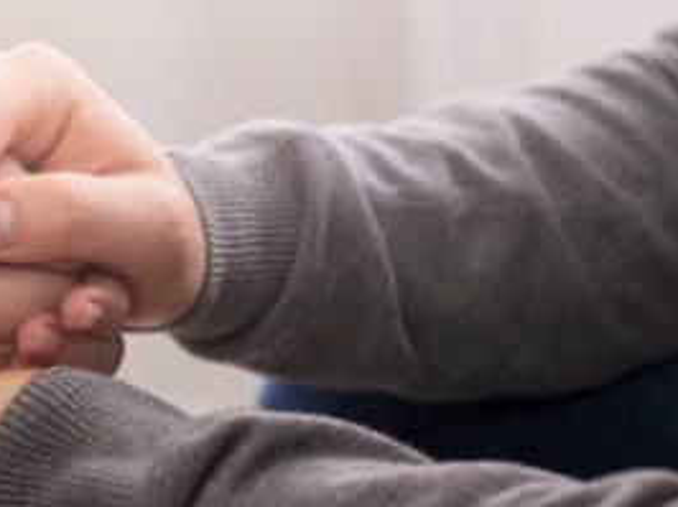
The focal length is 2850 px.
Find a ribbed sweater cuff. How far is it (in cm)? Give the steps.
Position in the image: (240, 240)
Opposite edges: (228, 335), (245, 159)
Size in the image = √((245 − 228)² + (335 − 159)²) = 177 px
Actual size ≈ 6.8 cm
Depth = focal length × actual size / size in the image = 2850 × 6.8 / 177 = 109.5 cm
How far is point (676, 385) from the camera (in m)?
1.15
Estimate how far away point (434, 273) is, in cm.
112.7
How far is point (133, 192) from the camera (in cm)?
104.8
